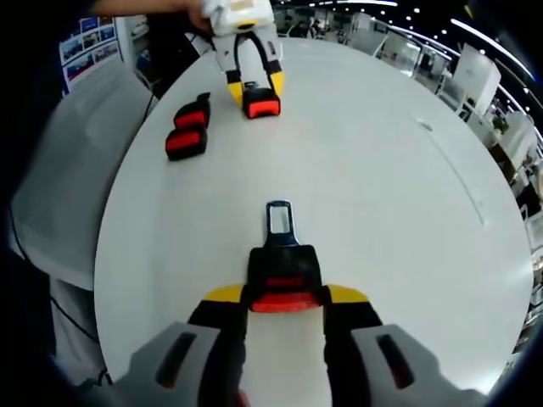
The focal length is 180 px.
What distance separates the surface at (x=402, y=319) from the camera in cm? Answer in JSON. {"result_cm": 10.8}
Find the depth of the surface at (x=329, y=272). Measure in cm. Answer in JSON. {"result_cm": 13.4}
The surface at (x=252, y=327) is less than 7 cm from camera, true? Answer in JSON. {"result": false}
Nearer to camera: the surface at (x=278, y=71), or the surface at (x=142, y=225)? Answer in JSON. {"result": "surface at (x=142, y=225)"}
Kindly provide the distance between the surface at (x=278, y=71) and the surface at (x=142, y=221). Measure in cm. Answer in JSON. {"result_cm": 27.0}
